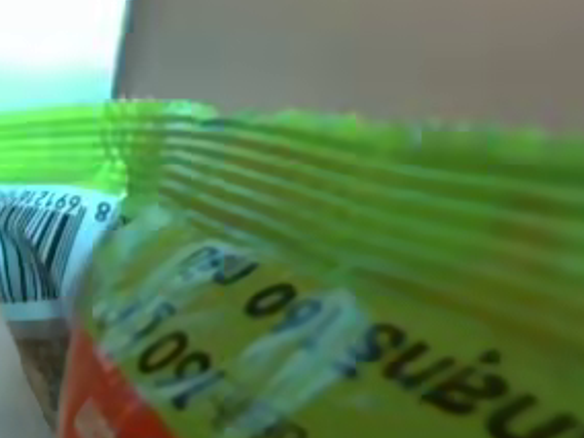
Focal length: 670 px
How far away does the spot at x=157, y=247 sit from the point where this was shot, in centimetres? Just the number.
8.2
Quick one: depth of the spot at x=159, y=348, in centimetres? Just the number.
7.0
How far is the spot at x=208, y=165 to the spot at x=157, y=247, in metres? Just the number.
0.012
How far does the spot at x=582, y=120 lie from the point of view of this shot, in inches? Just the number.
9.6
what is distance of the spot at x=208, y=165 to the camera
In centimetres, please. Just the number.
8.4
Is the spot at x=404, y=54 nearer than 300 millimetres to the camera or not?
Yes
